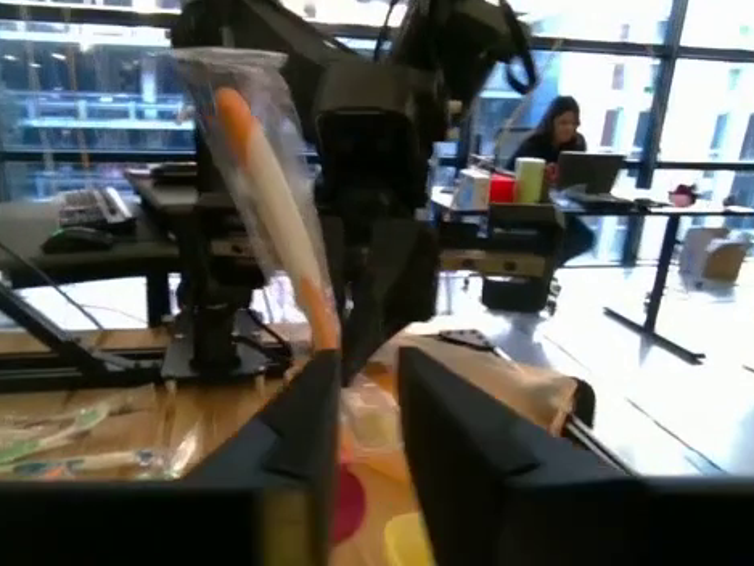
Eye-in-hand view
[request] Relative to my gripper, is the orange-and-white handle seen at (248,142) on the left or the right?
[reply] Hmm, left.
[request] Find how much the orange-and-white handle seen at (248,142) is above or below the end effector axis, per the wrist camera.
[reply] That's 40 mm up, gripper frame.
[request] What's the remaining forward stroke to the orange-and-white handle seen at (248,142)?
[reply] That'd be 53 mm.
